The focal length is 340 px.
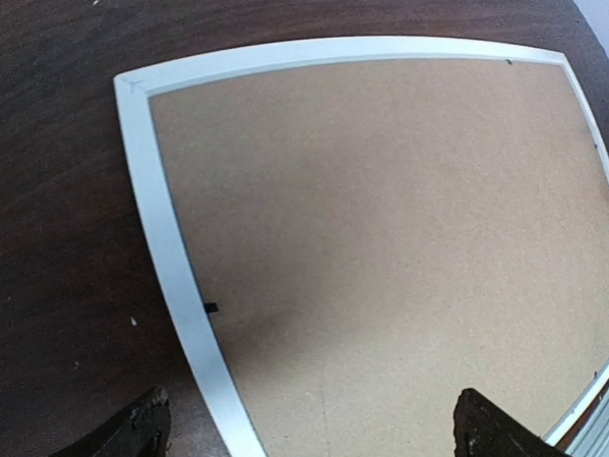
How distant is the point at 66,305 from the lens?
0.136 meters

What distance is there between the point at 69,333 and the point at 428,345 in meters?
0.193

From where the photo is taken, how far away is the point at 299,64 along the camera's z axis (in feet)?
0.613

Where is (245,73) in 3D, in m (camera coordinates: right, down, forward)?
(-0.033, -0.087, 0.177)

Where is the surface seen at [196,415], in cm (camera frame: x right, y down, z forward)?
(-5.3, 9.1, 14.4)

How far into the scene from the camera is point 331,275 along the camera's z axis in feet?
0.566

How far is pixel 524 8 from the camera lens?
0.981 ft

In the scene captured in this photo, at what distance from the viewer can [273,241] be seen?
0.168m

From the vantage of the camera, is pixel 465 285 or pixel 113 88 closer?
pixel 113 88

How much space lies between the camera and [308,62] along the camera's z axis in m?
0.189

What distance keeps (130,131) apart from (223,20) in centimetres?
9.3

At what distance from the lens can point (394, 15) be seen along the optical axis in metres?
0.224

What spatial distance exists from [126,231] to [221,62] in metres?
0.104

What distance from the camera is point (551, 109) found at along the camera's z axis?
26.5cm

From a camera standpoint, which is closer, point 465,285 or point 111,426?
point 111,426

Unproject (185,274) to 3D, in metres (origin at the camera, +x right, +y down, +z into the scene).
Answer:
(-0.055, 0.021, 0.152)

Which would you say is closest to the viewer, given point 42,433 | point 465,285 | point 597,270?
point 42,433

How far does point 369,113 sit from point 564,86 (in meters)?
0.286

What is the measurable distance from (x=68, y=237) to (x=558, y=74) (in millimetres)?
464

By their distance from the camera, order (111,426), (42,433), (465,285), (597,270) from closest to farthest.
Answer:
(111,426), (42,433), (465,285), (597,270)

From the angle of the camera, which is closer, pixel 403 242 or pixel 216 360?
pixel 216 360

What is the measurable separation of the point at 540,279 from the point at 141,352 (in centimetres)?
27.3

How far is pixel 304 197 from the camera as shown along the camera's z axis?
17.6 centimetres
